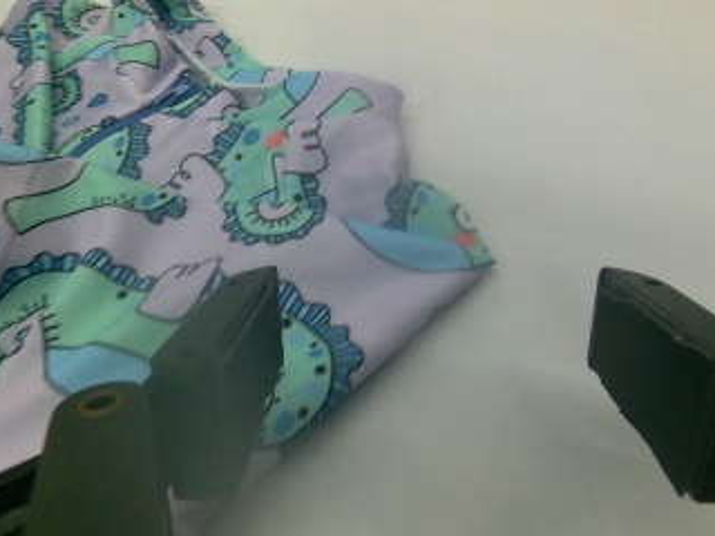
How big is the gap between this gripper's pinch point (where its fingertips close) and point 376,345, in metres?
0.02

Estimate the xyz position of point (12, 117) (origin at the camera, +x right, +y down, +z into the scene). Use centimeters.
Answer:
(-13.1, -5.7, 19.3)

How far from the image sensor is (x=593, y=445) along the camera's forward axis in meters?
0.11

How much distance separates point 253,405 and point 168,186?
11.0 centimetres

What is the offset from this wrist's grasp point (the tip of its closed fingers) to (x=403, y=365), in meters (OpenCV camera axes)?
(-0.005, 0.018, 0.018)

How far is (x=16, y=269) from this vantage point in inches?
6.03

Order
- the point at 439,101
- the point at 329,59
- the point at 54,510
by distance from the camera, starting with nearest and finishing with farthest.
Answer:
the point at 54,510
the point at 439,101
the point at 329,59

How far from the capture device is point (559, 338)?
0.423ft

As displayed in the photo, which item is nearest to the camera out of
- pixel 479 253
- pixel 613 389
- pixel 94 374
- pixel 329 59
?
pixel 613 389

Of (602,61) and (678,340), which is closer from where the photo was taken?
(678,340)

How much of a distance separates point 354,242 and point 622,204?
90 mm

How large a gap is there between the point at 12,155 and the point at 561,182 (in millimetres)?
180

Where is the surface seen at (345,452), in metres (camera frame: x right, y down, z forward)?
(-0.003, 0.045, 0.119)

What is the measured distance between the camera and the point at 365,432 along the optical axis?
121 mm

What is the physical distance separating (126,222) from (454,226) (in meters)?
0.10

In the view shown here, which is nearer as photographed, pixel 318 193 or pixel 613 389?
pixel 613 389

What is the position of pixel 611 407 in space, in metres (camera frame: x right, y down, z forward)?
(0.064, 0.035, 0.117)

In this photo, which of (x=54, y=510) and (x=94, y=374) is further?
(x=94, y=374)

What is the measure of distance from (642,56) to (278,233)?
0.17m

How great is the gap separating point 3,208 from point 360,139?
0.370ft

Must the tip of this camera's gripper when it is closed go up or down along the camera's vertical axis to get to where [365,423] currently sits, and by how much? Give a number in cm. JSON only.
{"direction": "down", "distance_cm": 3.1}

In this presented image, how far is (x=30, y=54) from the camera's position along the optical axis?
210 mm

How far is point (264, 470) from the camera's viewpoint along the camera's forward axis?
0.385ft

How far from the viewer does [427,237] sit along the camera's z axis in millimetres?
139

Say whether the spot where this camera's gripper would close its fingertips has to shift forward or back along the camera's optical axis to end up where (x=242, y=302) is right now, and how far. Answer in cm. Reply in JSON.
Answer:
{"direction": "back", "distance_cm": 2.5}

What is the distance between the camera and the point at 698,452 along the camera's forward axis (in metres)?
0.07

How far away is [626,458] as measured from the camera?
11.0 centimetres
